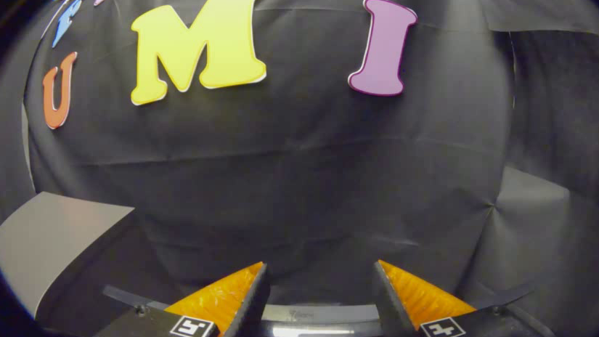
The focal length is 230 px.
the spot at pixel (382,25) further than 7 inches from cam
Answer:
yep
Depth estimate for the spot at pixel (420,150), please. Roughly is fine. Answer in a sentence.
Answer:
Measured from the camera, the spot at pixel (420,150) is 0.50 metres away.
